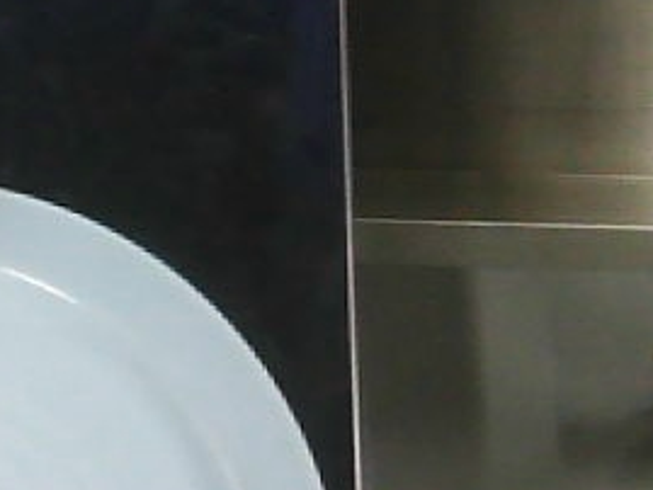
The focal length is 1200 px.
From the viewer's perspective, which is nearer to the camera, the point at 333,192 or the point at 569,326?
the point at 333,192

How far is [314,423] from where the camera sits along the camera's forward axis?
10.06 inches

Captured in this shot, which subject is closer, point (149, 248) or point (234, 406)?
point (234, 406)

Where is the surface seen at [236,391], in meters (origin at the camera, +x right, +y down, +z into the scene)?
(-0.018, 0.030, 0.244)

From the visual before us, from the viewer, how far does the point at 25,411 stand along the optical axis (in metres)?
0.24

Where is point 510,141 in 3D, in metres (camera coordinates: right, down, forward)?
(0.119, -0.067, 0.823)

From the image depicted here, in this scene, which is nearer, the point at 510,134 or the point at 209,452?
the point at 209,452

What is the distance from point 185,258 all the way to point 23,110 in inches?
2.27

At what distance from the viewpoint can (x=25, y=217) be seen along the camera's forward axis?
255 millimetres

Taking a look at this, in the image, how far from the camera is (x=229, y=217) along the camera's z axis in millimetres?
282

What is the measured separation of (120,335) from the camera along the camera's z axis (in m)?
0.25

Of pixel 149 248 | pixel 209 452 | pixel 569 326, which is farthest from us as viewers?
pixel 569 326

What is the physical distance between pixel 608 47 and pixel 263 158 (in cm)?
63.3

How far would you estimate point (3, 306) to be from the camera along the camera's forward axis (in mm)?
254

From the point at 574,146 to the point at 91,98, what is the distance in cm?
57.4

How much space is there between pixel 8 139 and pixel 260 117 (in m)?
0.06

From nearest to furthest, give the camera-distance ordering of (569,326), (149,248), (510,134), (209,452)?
(209,452) < (149,248) < (510,134) < (569,326)

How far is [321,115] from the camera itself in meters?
0.30

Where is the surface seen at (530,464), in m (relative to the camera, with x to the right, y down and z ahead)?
(0.187, 0.205, 1.153)

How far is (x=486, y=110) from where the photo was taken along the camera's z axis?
0.84m

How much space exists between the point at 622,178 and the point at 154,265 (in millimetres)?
593

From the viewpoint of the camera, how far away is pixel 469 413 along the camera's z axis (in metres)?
1.18
